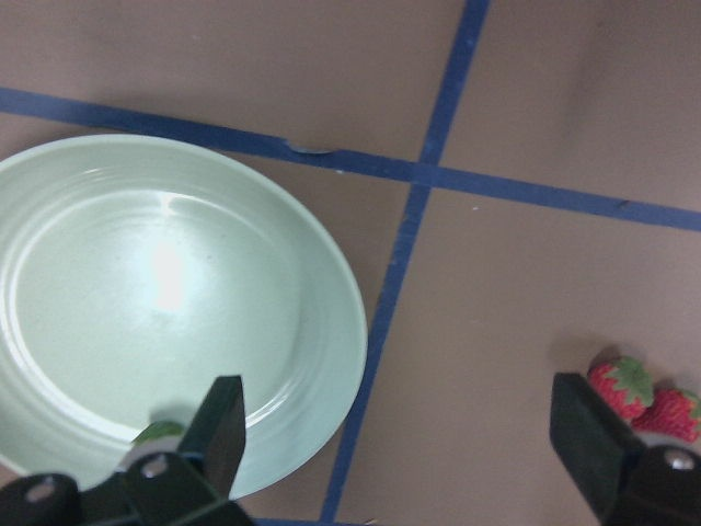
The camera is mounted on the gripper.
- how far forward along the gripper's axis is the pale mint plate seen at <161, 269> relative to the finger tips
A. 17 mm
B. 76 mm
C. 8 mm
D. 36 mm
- B
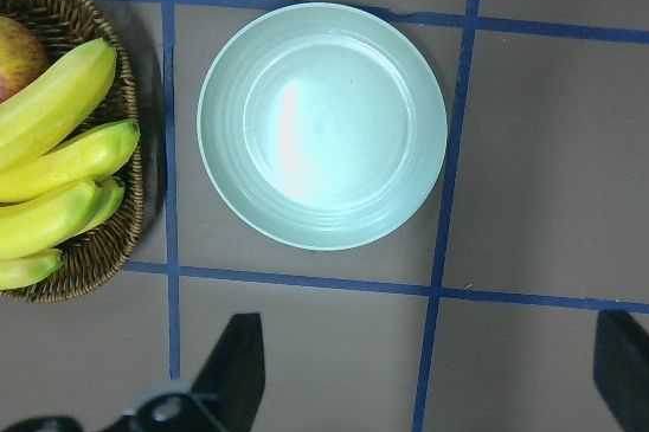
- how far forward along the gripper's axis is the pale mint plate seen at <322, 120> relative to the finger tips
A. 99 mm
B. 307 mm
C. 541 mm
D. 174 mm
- B
